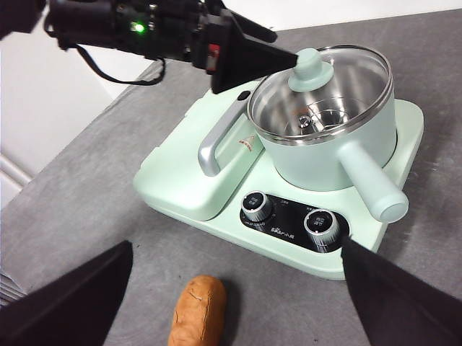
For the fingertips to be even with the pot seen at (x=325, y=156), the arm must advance 21.1 cm.
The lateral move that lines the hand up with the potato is 4.1 cm left.
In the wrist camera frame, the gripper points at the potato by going down.
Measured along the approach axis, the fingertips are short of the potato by 17.0 cm.
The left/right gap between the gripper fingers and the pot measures 9.0 cm right.
